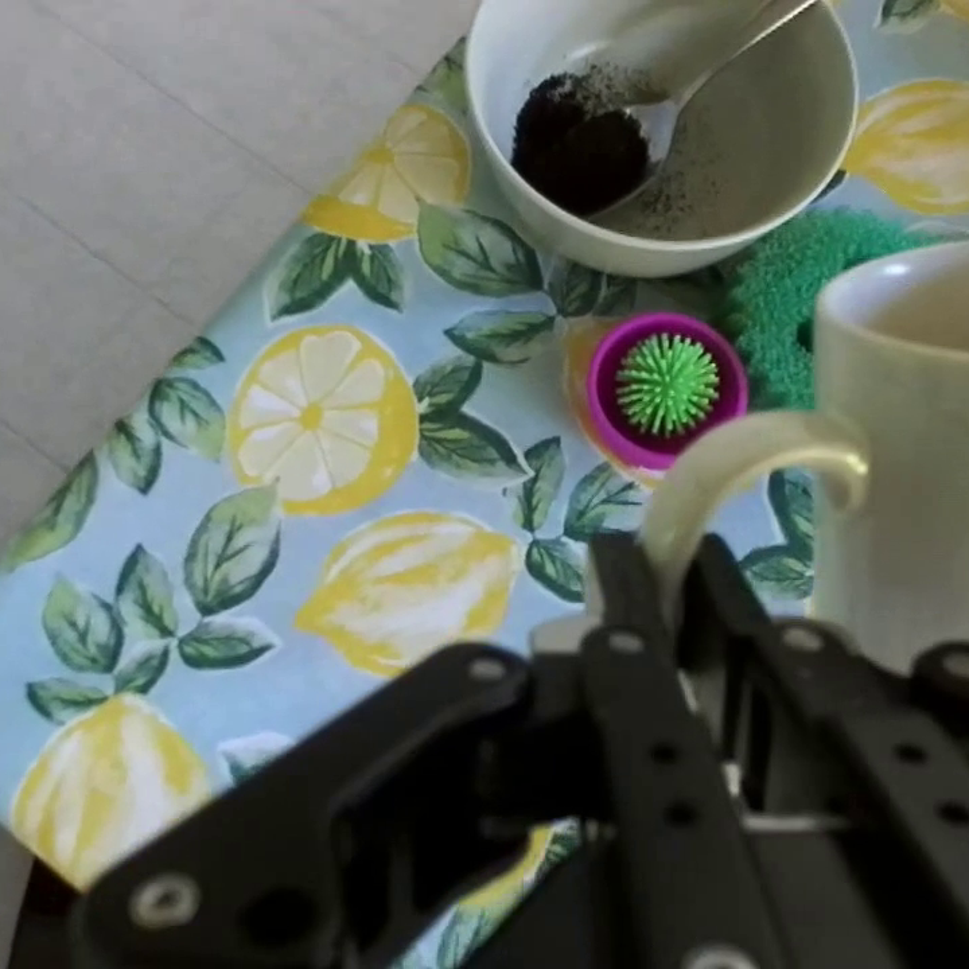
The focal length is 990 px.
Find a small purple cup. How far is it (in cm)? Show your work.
Pixel: (732, 393)
Edge pixels: (590, 433), (726, 338)
Span in pixels = √((726 − 590)² + (433 − 338)²) = 166 px
True span ≈ 6.3 cm
Distance = focal length × true span ÷ span in pixels = 990 × 6.3 ÷ 166 = 37.6 cm
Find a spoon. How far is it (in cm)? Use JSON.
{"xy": [715, 73], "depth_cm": 38.6}
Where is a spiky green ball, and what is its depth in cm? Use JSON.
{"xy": [669, 384], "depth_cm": 36.4}
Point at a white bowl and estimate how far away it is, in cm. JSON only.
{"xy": [641, 250], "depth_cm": 34.7}
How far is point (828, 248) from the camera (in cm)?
37.7
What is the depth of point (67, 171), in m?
1.263
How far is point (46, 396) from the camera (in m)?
1.186
